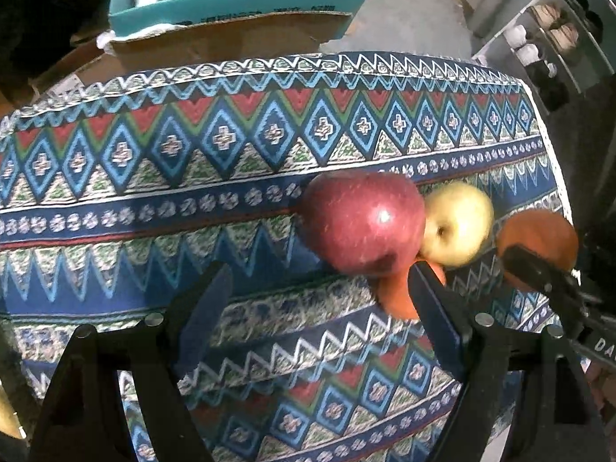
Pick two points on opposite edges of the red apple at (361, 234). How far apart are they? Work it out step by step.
Actual span ≈ 5.6 cm
Endpoints: (361, 170), (361, 274)
Span in the image = 274 - 170 = 104 px
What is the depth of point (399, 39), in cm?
83.0
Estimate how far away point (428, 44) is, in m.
0.873
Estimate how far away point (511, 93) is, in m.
0.273
